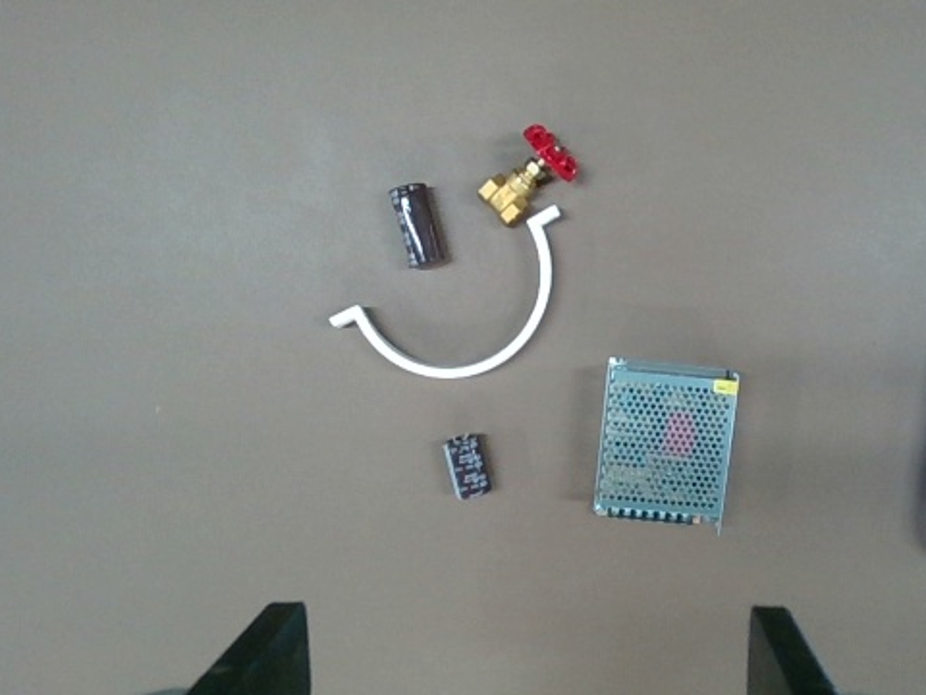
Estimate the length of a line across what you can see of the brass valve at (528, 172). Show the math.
True size ≈ 6.9 cm
Edge pixels: (492, 207), (559, 145)
Size in the image = sqrt((559 - 492)^2 + (207 - 145)^2) = 91 px
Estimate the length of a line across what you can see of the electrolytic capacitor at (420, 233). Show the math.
True size ≈ 6.3 cm
Edge pixels: (407, 186), (429, 266)
Size in the image = sqrt((429 - 407)^2 + (266 - 186)^2) = 83 px
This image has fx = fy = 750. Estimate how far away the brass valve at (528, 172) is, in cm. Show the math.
Distance = focal length * true size / size in the image = 750 * 6.9 / 91 = 56.9 cm
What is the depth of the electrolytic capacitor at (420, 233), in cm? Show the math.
Distance = focal length * true size / size in the image = 750 * 6.3 / 83 = 56.9 cm
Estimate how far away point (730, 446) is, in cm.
58.2
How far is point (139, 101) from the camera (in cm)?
58.4
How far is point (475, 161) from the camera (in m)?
0.593
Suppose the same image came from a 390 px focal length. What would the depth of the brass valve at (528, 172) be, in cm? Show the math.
Distance = focal length * true size / size in the image = 390 * 6.9 / 91 = 29.6 cm
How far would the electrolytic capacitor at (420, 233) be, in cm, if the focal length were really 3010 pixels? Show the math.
Distance = focal length * true size / size in the image = 3010 * 6.3 / 83 = 228.5 cm
